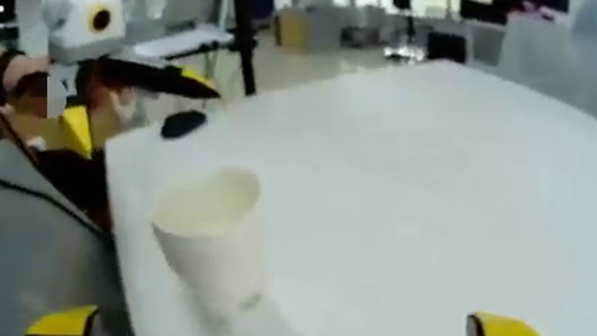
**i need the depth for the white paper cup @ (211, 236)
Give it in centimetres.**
Maybe 15.7 centimetres.

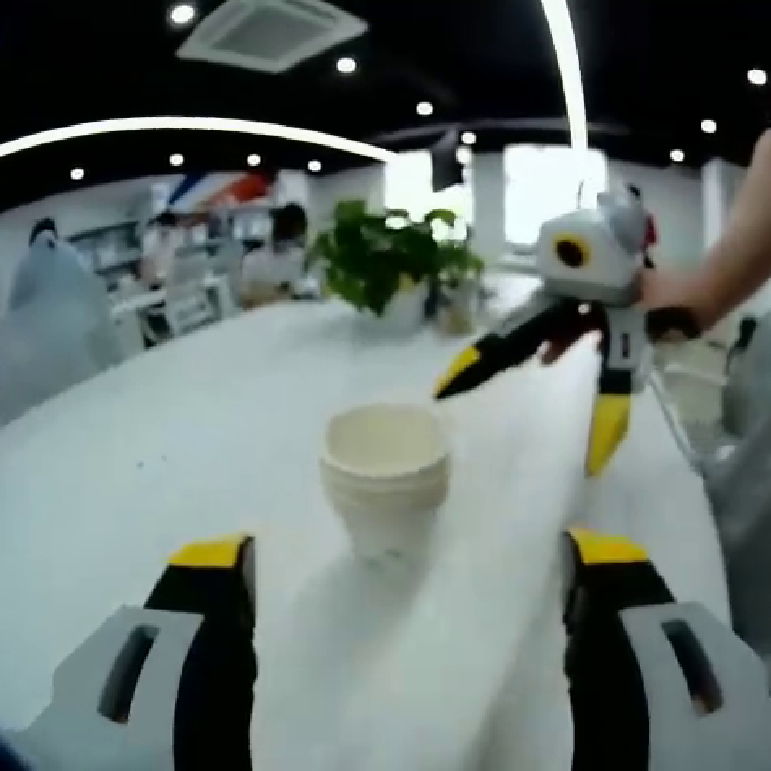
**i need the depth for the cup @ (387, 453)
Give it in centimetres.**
Maybe 21.4 centimetres.

